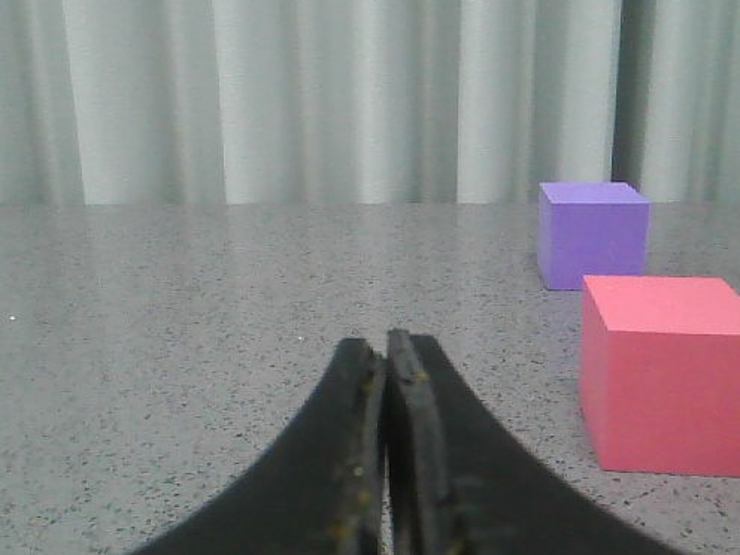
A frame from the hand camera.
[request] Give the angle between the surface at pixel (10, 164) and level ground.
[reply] ~87°
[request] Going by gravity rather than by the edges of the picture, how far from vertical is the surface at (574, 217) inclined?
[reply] ~1°
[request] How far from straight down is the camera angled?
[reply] ~70°
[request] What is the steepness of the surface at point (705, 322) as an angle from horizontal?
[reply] ~1°
